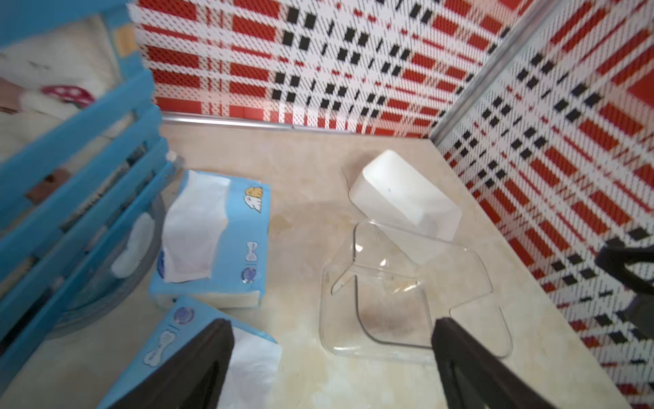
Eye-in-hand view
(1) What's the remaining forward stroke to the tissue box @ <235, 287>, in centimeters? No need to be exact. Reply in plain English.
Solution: To be level with the tissue box @ <235, 287>, the gripper must still advance 10 cm.
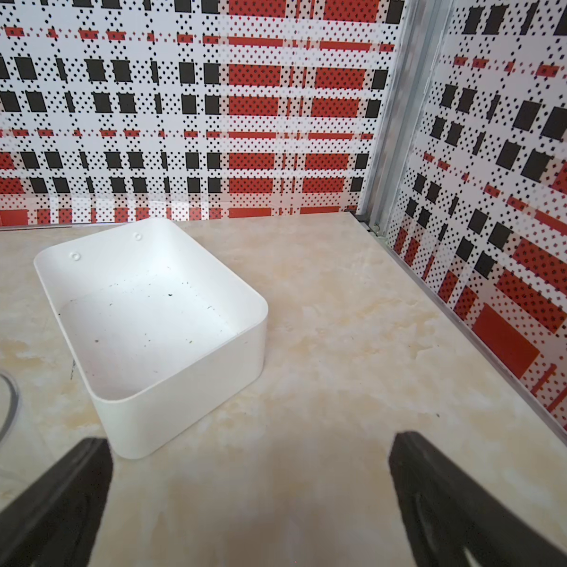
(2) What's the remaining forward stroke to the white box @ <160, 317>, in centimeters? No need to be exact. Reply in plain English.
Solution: To be level with the white box @ <160, 317>, the gripper must still advance 19 cm.
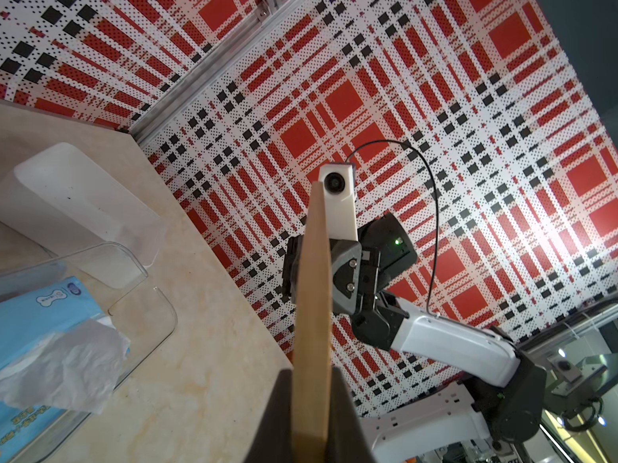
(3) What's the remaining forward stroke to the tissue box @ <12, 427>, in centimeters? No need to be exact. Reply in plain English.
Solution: To be level with the tissue box @ <12, 427>, the gripper must still advance 5 cm.
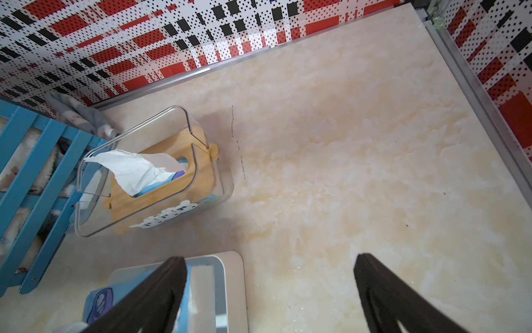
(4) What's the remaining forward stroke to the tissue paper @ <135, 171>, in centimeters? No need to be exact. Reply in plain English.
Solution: To be level with the tissue paper @ <135, 171>, the gripper must still advance 18 cm.
